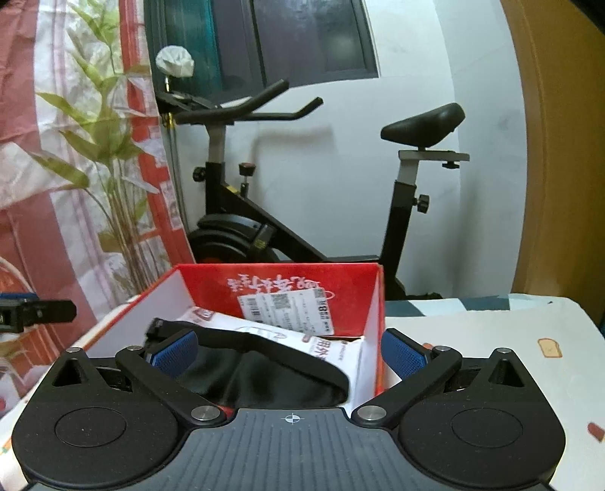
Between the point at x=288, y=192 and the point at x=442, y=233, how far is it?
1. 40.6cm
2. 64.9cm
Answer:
2
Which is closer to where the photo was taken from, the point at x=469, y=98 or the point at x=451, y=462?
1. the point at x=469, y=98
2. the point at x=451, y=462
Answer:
2
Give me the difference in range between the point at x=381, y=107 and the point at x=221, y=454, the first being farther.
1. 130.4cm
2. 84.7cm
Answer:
2
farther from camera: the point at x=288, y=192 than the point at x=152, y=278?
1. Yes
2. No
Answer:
1
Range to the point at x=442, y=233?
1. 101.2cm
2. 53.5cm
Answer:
1
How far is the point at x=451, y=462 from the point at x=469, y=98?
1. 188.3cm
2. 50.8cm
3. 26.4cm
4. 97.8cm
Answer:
4
